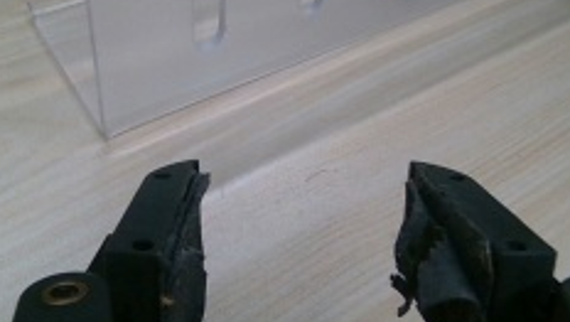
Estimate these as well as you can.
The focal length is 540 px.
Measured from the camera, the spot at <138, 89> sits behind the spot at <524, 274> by 8 cm.
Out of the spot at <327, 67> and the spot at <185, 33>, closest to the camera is the spot at <185, 33>.
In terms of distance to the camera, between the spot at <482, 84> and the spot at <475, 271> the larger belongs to the spot at <482, 84>.
